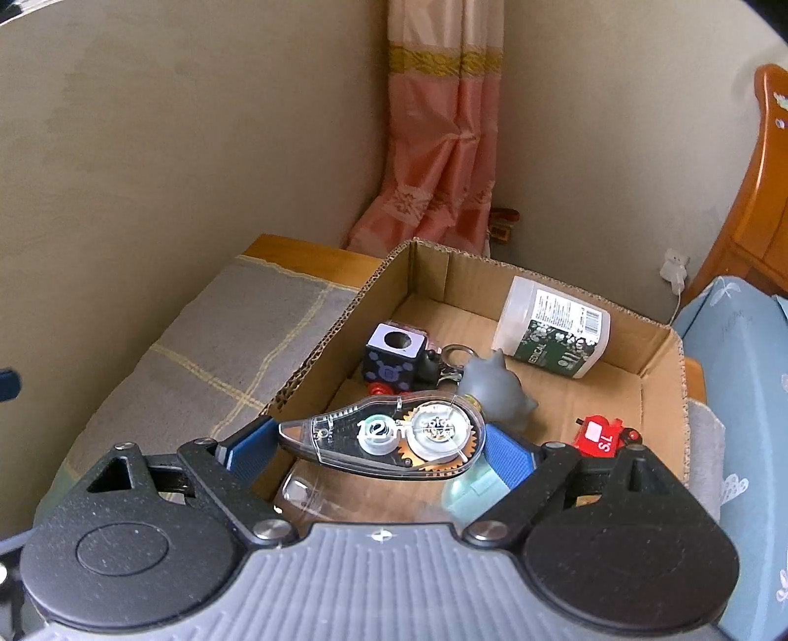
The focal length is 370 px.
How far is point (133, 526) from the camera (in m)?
0.05
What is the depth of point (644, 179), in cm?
75.0
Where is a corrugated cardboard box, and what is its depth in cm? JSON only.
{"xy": [442, 290], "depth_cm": 32.7}
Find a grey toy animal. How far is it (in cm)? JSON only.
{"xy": [488, 381], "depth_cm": 22.9}
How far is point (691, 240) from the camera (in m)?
0.78
